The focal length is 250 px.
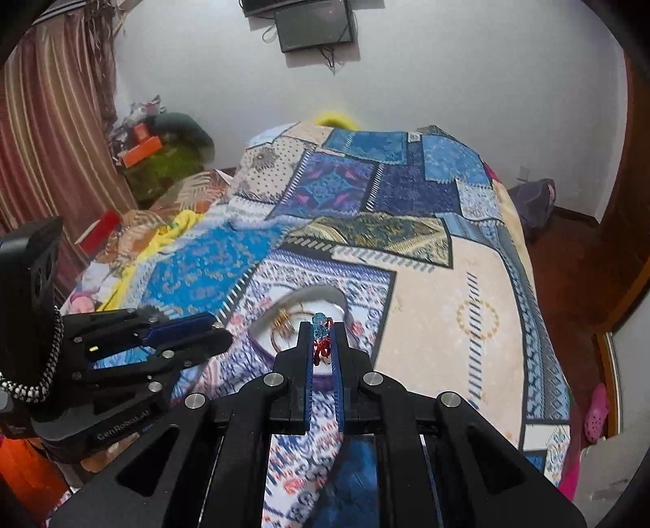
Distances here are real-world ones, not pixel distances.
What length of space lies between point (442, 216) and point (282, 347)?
394mm

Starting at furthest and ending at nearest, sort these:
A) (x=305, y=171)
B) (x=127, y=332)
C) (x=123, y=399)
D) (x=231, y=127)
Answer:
(x=231, y=127), (x=305, y=171), (x=127, y=332), (x=123, y=399)

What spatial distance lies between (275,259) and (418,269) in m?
0.183

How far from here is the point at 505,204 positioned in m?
0.480

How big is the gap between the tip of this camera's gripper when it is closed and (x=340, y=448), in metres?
0.107

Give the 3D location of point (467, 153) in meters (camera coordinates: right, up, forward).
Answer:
(0.435, 0.330, 0.573)

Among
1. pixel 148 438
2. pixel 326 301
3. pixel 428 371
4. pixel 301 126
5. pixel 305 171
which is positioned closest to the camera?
pixel 148 438

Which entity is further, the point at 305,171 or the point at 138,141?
the point at 138,141

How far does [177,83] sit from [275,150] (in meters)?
1.457

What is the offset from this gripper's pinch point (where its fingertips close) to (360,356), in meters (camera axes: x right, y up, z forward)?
(0.016, 0.002, -0.037)

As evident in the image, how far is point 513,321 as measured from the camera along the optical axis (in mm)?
216

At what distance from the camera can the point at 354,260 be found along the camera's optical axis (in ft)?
1.031

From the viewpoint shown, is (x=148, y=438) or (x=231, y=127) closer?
(x=148, y=438)

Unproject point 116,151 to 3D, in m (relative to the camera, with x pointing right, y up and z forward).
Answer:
(-1.446, 0.842, 1.227)

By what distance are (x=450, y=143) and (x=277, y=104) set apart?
112.0 cm

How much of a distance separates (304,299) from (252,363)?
8.3 cm

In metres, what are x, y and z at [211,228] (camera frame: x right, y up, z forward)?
(-0.246, 0.094, 0.542)

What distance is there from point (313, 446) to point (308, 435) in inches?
0.45

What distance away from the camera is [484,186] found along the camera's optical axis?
1.641 feet

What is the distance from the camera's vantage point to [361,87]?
1091 mm

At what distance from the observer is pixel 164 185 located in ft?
3.797

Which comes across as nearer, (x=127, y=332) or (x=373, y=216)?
(x=127, y=332)

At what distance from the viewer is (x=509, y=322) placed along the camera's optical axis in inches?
8.55

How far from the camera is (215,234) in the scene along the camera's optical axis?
1.501ft

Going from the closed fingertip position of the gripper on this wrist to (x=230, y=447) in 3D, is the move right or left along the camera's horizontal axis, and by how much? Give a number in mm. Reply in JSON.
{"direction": "left", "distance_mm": 23}

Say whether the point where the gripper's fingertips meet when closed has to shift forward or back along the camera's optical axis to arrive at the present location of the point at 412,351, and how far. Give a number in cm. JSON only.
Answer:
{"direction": "forward", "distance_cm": 9.2}

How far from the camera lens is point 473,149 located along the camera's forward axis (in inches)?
44.54
